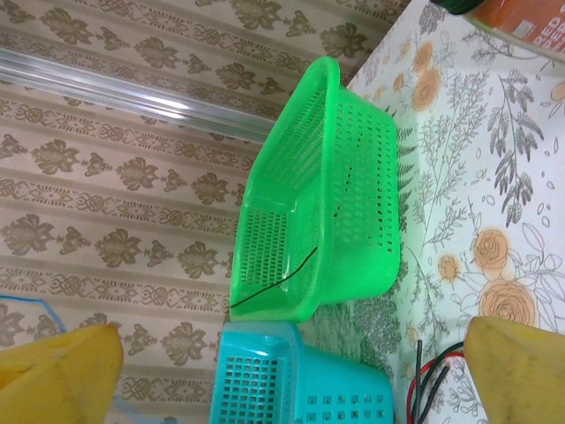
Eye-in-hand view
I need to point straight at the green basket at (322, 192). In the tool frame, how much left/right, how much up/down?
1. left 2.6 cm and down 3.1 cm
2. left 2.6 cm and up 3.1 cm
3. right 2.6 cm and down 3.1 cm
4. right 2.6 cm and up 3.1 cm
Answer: 3
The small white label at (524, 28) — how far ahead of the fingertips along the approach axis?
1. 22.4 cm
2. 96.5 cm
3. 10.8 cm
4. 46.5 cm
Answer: 3
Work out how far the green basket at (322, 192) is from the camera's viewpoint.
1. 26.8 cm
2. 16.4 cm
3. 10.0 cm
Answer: 1
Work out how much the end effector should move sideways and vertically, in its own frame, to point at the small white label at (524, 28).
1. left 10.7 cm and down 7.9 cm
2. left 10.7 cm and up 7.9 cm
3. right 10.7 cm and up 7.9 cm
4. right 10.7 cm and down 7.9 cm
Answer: 3
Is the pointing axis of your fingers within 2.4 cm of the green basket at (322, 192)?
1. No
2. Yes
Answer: 1
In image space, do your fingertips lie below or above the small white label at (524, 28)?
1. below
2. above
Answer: 1
